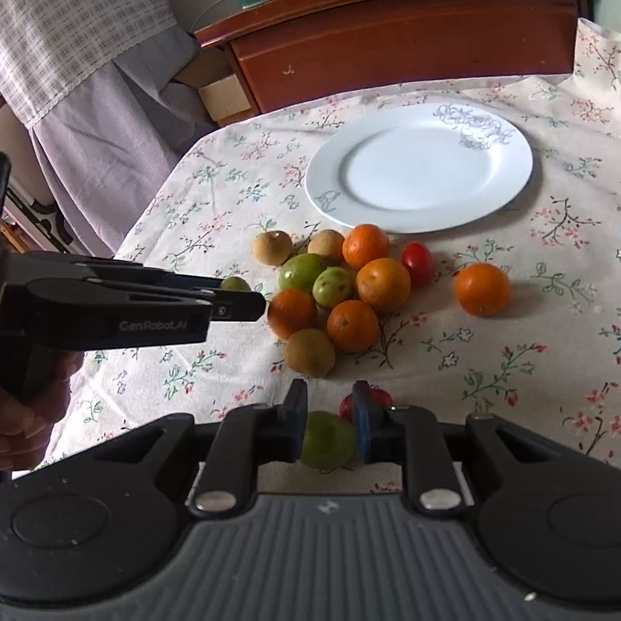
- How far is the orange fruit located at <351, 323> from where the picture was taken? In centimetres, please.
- 21.5 cm.
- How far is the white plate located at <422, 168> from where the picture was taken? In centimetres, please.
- 31.6 cm.
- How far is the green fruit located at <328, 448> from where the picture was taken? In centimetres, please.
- 16.9 cm.
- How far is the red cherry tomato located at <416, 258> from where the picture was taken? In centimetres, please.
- 23.7 cm.
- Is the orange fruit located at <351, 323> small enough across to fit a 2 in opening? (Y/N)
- Y
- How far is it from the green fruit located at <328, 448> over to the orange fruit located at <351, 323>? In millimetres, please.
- Straight line: 74 mm.
